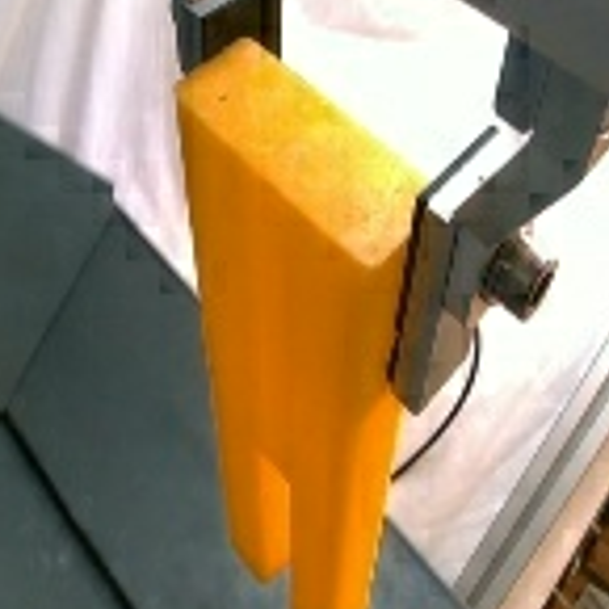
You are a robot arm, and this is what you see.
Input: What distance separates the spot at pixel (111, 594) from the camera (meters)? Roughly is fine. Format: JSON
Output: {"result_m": 0.50}
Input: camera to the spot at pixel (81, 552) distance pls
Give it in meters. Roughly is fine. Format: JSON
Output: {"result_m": 0.51}
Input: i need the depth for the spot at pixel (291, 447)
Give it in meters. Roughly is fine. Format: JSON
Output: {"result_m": 0.16}
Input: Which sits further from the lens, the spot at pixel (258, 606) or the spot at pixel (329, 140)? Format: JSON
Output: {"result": "spot at pixel (258, 606)"}
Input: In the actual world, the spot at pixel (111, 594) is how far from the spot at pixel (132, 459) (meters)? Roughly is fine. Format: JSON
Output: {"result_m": 0.09}
